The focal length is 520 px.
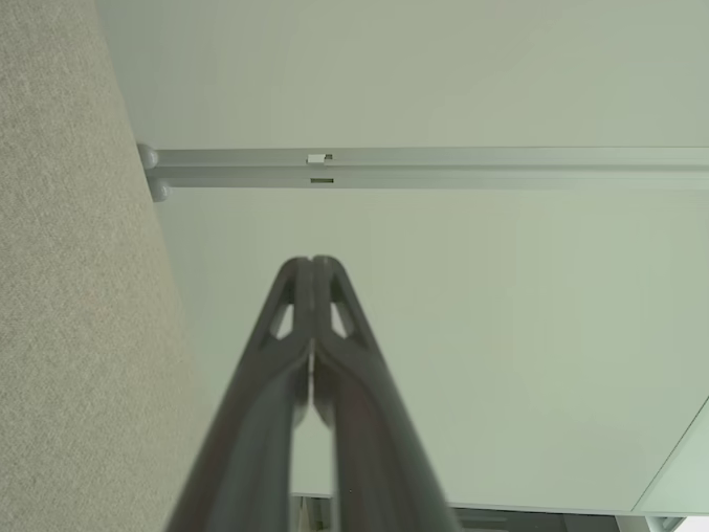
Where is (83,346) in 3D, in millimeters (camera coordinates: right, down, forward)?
(-126, 38, 226)

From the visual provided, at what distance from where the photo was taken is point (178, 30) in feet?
1.903

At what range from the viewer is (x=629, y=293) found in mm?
869

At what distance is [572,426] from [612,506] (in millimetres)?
347

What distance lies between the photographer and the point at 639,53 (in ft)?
2.017

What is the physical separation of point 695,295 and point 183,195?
0.820 meters

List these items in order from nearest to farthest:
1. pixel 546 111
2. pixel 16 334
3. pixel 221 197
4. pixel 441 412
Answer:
pixel 16 334
pixel 546 111
pixel 221 197
pixel 441 412

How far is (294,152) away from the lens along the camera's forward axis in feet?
2.284

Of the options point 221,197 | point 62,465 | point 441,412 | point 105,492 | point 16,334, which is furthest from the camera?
point 441,412

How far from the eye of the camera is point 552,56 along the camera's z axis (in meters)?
0.615

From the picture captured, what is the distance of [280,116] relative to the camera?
658mm

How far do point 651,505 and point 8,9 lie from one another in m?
1.508

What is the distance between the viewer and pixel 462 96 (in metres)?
0.647

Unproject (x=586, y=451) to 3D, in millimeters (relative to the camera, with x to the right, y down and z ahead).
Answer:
(490, 396, 1156)

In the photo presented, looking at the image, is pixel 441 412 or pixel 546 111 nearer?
pixel 546 111

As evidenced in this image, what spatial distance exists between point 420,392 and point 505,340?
0.207 meters

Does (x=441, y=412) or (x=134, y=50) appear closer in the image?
(x=134, y=50)

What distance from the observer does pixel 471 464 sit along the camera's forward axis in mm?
1204

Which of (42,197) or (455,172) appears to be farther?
(455,172)

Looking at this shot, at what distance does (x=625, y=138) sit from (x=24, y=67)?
698mm

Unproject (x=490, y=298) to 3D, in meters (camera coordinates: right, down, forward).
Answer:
(0.221, 0.054, 0.879)

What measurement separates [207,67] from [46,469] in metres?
0.532

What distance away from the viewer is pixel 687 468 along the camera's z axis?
3.843 ft
